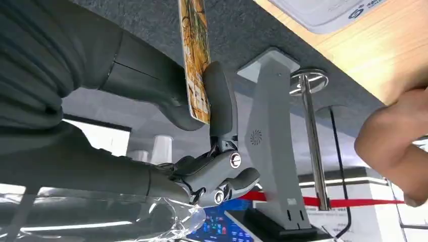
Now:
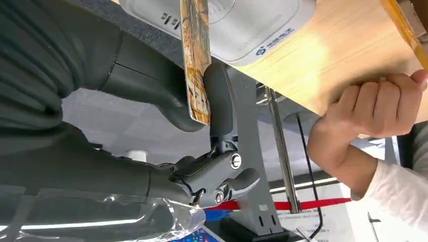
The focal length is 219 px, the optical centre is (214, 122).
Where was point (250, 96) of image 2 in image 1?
[283, 84]
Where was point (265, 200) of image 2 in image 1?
[292, 195]
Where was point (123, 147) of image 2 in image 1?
[151, 132]
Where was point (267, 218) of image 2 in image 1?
[295, 213]
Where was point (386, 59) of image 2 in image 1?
out of view
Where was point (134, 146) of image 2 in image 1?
[161, 131]
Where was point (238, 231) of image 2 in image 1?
[265, 223]
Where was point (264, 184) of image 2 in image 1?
[293, 177]
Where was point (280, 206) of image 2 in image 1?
[309, 202]
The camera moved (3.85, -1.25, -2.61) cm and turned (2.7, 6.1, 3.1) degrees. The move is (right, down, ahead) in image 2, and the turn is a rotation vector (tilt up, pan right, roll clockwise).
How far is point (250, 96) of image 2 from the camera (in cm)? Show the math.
Same point in image 1: (283, 84)
Lens distortion: small
Corrected for the turn = (283, 84) rotated by (-2.7, -6.1, -3.1) degrees = (256, 92)
Parallax in x = 256 - 250 = 6 px, too small to triangulate
Depth ≈ 144.7 cm
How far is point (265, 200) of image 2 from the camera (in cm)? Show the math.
Same point in image 1: (292, 195)
Lens distortion: small
Corrected for the turn = (292, 195) rotated by (-2.7, -6.1, -3.1) degrees = (272, 200)
Parallax in x = 272 - 265 = 7 px, too small to triangulate
Depth ≈ 116.4 cm
